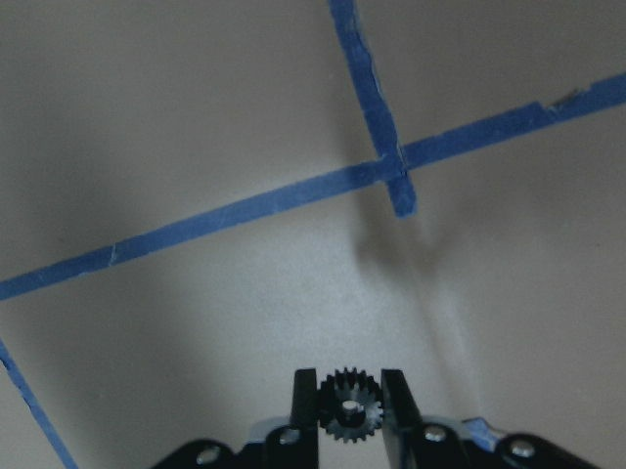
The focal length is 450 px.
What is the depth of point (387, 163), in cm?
17.8
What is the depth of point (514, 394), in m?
0.20
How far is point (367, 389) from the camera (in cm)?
14.6
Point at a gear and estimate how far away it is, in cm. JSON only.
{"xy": [350, 396], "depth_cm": 14.4}
